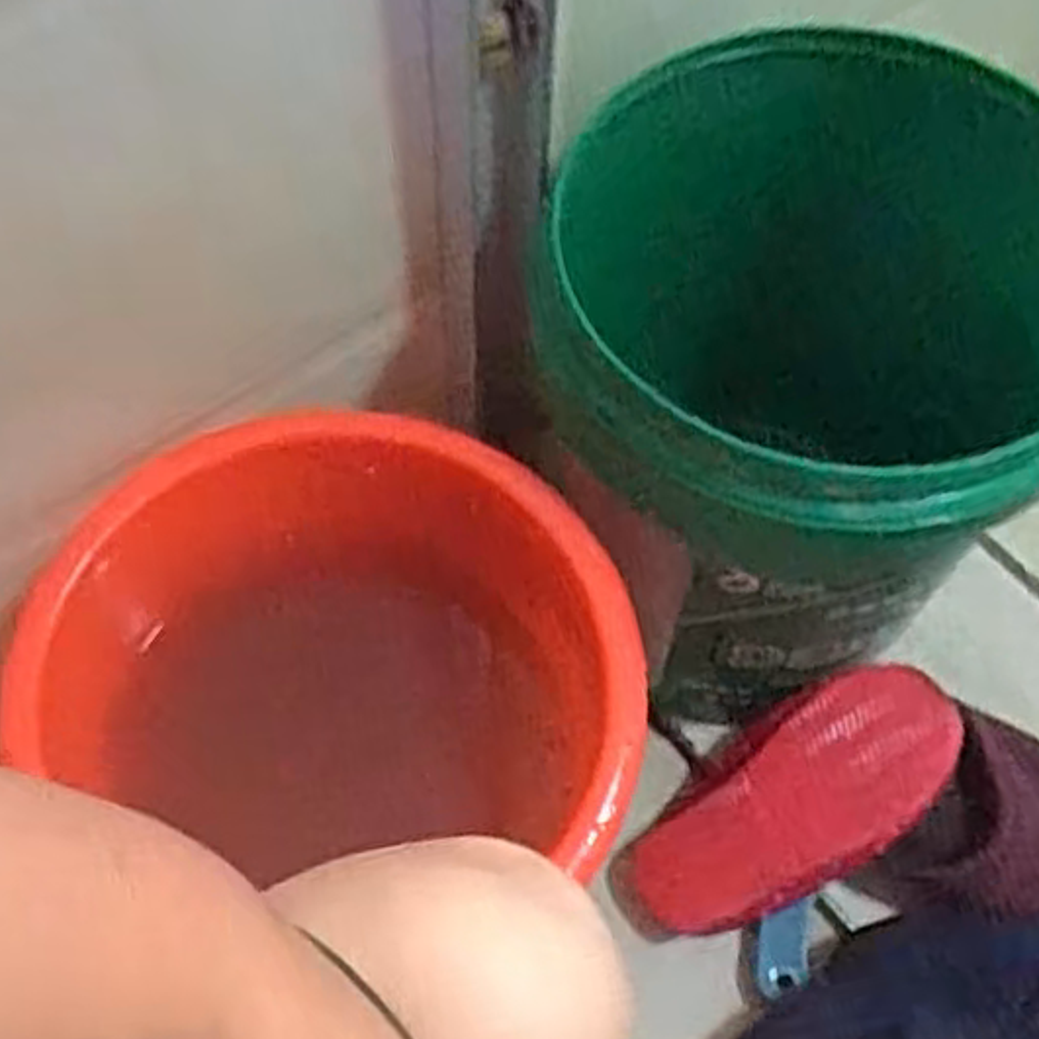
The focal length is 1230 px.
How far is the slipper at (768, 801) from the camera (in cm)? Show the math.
Edges: (630, 919), (950, 697)
Real span across the view ≈ 26.3 cm
Span in the image = sqrt((950 - 630)^2 + (919 - 697)^2) = 389 px
Depth = focal length * real span / span in the image = 1230 * 26.3 / 389 = 83.2 cm
